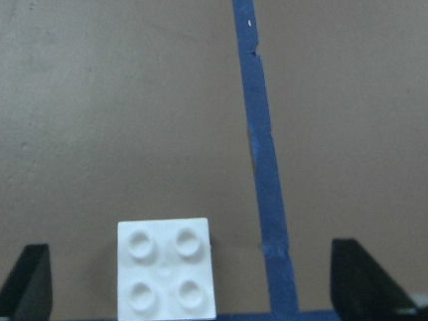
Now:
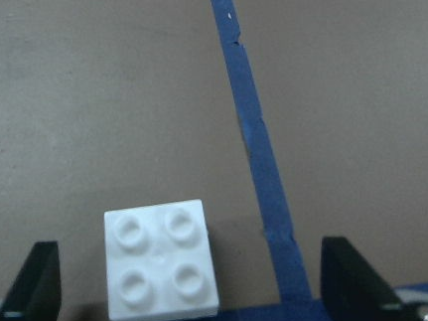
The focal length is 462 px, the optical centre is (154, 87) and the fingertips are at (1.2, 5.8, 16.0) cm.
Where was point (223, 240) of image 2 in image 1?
[224, 250]
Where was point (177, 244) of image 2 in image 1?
[182, 259]
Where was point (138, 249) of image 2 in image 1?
[147, 261]
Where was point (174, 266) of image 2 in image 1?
[178, 279]
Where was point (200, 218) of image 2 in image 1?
[205, 235]
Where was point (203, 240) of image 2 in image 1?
[206, 256]
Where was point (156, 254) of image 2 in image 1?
[163, 267]
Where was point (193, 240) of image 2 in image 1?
[197, 256]
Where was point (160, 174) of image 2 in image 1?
[170, 182]
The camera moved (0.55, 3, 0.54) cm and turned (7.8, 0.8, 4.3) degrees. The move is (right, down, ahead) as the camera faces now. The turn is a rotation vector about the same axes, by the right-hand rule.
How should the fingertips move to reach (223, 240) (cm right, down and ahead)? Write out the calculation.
Match in image 1: (224, 250)
Lens distortion: small
Without the rotation = (224, 250) rotated by (-7.8, -0.8, -4.3) degrees = (237, 318)
Parallax in y = 318 - 240 = 78 px
Pixels from centre = 318 - 87 = 231 px
Depth = (focal length * move down - pixels from centre * move ahead) / parallax = (462 * 3 - 231 * 0.54) / 78 = (1386 - 124.74) / 78 = 1261.26 / 78 = 16.2 cm
Right of the camera = (x - centre x) * depth / focal length = (223 - 154) * 16.2 / 462 = 2.4 cm
Down from the camera = (y - centre y) * depth / focal length = (240 - 87) * 16.2 / 462 = 5.4 cm
From the fingertips = (right, down, depth) - fingertips = (2.4, 5.4, 16.2) - (1.2, 5.8, 16.0) = (1.2, -0.4, 0.2) cm
Between the fingers? yes
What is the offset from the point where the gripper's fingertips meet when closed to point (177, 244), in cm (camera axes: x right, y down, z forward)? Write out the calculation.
Match in image 1: (182, 259)
Lens distortion: small
Without the rotation = (182, 259) rotated by (-7.8, -0.8, -4.3) degrees = (193, 332)
Parallax in y = 332 - 244 = 88 px
Pixels from centre = 332 - 87 = 245 px
Depth = (focal length * move down - pixels from centre * move ahead) / parallax = (462 * 3 - 245 * 0.54) / 88 = (1386 - 132.3) / 88 = 1253.7 / 88 = 14.2 cm
Right of the camera = (x - centre x) * depth / focal length = (177 - 154) * 14.2 / 462 = 0.7 cm
Down from the camera = (y - centre y) * depth / focal length = (244 - 87) * 14.2 / 462 = 4.8 cm
From the fingertips = (right, down, depth) - fingertips = (0.7, 4.8, 14.2) - (1.2, 5.8, 16.0) = (-0.5, -1.0, -1.8) cm
Between the fingers? maybe
